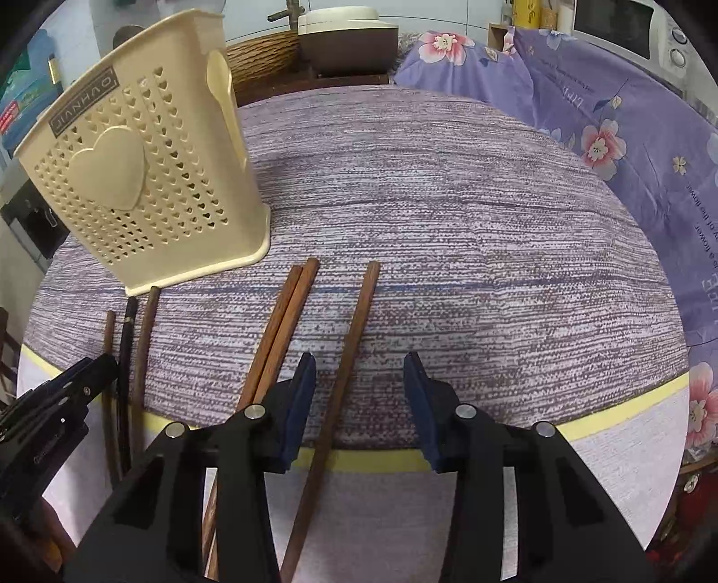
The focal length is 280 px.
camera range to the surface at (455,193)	20 centimeters.
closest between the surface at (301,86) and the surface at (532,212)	The surface at (532,212).
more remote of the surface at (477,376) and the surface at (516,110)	The surface at (516,110).
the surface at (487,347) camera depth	13 centimeters.
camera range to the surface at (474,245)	17 centimeters.
